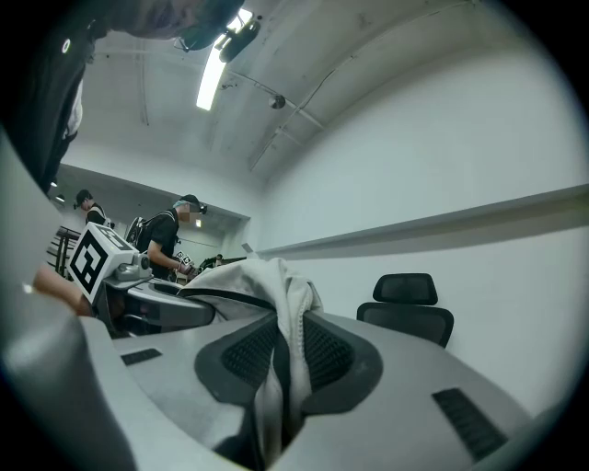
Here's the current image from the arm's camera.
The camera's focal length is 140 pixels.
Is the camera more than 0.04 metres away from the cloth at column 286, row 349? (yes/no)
yes
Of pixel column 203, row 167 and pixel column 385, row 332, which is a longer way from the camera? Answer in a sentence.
Pixel column 203, row 167 is further.
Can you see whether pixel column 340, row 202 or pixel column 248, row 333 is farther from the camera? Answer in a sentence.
Pixel column 340, row 202 is further.
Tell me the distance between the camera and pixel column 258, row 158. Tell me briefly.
Around 2.41 metres.
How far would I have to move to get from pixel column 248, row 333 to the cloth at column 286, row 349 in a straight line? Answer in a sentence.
I get 0.04 metres.
